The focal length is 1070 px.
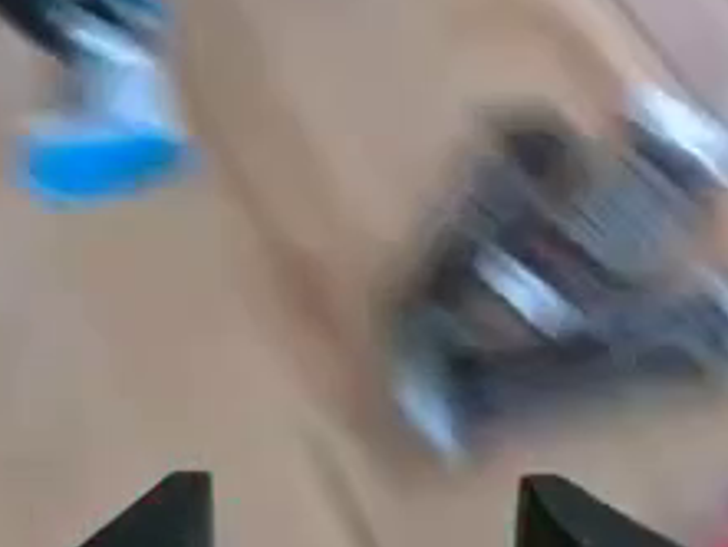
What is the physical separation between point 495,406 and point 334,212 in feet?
0.269

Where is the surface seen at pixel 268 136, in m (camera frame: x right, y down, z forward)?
(-0.030, -0.042, 0.334)

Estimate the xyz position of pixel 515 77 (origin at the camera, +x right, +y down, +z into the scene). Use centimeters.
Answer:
(4.6, -5.9, 33.9)

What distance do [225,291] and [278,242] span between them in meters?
0.022

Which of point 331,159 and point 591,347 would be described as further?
point 331,159

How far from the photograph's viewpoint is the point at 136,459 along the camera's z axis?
275 mm

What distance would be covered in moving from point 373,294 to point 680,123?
10.1 cm

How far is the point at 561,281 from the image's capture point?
288 millimetres

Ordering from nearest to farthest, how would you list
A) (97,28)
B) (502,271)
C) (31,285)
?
(97,28)
(502,271)
(31,285)

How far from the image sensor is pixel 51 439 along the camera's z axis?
28.0 centimetres

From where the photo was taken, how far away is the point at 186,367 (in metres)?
0.289

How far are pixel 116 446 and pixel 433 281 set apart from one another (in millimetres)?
93

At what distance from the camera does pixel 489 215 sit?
29.1cm

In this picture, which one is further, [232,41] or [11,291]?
[232,41]

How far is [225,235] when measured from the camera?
31.3cm

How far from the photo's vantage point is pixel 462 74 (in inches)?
13.45

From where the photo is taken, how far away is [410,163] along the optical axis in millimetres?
324

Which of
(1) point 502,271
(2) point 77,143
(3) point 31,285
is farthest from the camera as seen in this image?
(3) point 31,285

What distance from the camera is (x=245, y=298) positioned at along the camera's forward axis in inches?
11.84

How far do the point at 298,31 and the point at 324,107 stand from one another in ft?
0.115

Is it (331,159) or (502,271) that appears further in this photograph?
(331,159)

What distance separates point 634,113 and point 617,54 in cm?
2.4

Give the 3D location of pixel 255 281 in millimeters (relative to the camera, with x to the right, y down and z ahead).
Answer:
(-31, 3, 304)
